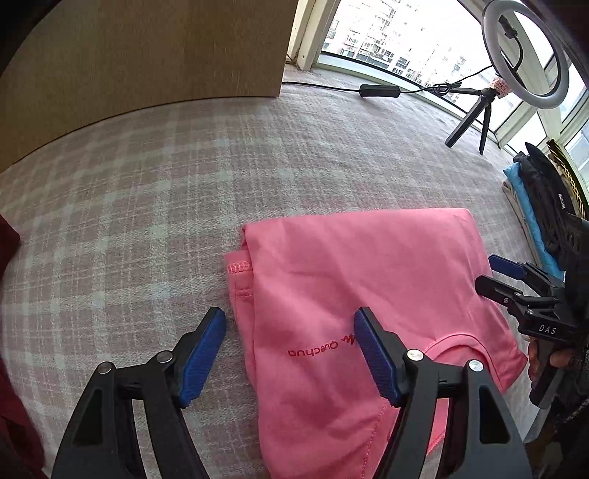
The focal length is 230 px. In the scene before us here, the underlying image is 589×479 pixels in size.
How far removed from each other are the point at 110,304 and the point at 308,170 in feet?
0.60

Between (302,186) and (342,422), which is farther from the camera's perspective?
(302,186)

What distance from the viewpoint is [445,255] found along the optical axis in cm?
15.8

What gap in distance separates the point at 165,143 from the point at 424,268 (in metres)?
0.25

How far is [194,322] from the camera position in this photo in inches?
4.75

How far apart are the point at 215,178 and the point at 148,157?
7.5 cm

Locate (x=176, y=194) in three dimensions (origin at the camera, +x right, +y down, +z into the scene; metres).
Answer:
(-0.087, -0.040, 0.153)

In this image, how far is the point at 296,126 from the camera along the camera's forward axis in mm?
206

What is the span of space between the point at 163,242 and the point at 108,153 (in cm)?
13.0

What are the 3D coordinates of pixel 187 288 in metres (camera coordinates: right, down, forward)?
(-0.064, 0.025, 0.128)

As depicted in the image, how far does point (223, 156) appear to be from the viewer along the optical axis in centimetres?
17.4

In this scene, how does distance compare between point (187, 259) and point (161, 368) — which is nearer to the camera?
point (161, 368)

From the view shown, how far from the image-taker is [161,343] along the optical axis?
111mm

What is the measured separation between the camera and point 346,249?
140 mm

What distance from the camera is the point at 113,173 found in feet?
0.49

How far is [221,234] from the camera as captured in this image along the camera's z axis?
14.6 cm

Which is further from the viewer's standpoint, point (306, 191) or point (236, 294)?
point (306, 191)

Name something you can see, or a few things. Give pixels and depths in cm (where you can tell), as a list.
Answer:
- pink T-shirt (353, 273): 13.5 cm
- dark red garment (15, 423)
- wooden board (140, 59)
- black tripod (469, 118)
